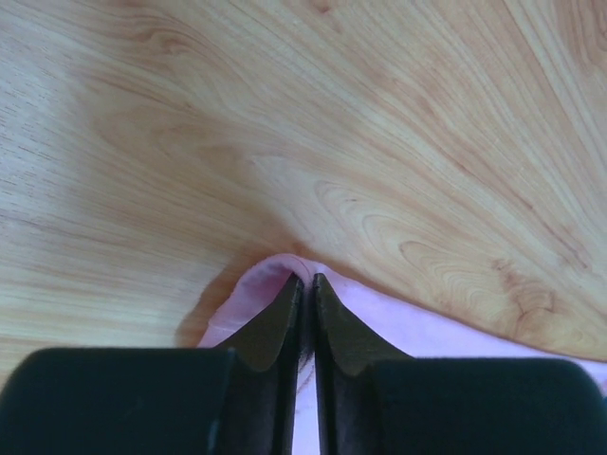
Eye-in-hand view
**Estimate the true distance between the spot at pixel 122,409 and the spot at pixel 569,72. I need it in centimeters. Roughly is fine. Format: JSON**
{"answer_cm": 22}

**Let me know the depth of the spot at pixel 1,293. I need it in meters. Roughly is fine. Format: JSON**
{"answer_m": 0.11}

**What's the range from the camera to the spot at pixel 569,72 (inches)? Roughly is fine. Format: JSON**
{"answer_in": 7}

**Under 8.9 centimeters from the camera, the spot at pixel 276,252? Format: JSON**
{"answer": false}

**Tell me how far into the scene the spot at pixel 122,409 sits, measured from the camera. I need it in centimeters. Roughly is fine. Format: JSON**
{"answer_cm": 3}

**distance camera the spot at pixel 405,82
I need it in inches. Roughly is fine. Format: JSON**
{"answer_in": 5}

